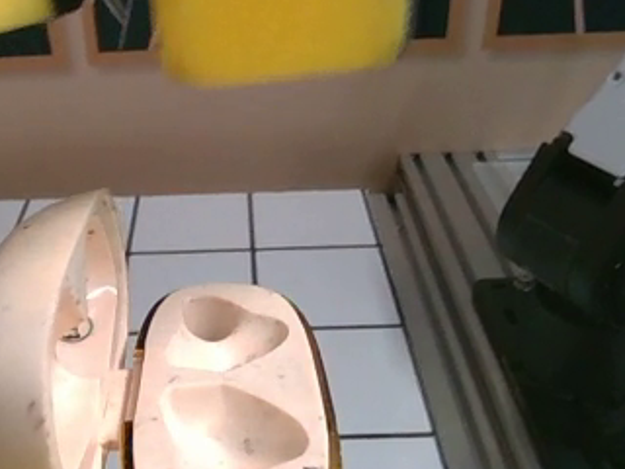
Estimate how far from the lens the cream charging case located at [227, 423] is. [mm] 85
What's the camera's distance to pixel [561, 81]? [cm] 73.9
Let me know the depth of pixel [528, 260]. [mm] 428
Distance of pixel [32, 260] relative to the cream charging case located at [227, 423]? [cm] 2.8
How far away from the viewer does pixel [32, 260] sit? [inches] 3.0
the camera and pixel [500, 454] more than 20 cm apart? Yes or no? yes
